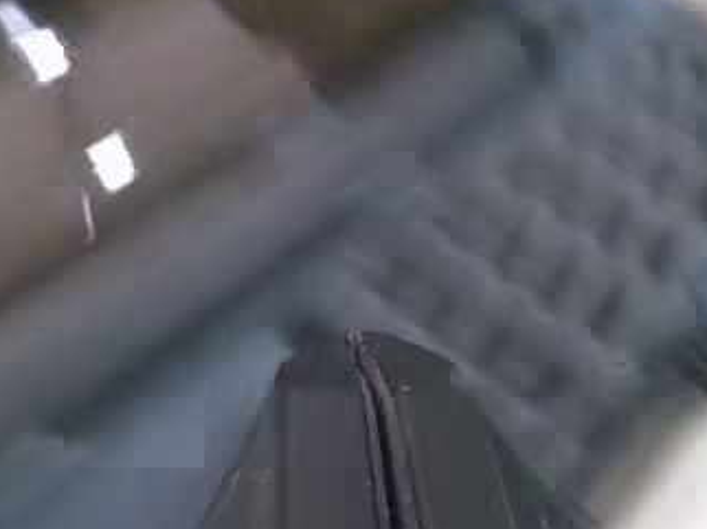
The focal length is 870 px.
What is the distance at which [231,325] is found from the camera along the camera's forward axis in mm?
128

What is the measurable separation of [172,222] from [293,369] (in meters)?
0.065

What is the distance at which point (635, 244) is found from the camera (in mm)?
150

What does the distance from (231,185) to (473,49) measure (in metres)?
0.063

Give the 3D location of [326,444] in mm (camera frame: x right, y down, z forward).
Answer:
(-2, 15, 69)

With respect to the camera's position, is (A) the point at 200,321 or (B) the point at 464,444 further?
(A) the point at 200,321

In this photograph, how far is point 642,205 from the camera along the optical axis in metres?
0.156

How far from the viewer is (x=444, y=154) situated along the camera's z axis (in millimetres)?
160

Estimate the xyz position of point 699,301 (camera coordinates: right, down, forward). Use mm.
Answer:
(55, 6, 144)

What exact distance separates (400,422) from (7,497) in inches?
2.43

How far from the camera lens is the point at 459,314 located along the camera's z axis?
13.4 cm

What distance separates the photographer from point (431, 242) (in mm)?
143

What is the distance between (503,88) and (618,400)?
0.230 ft

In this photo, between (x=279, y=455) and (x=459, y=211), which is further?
(x=459, y=211)

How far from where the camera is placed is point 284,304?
0.429 feet

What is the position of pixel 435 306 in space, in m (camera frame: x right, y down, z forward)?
(0.012, 0.006, 0.134)

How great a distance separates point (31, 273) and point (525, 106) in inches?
3.83

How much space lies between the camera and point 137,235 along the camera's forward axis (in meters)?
0.137

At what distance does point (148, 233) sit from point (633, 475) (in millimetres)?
82

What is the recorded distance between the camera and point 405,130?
0.160 meters
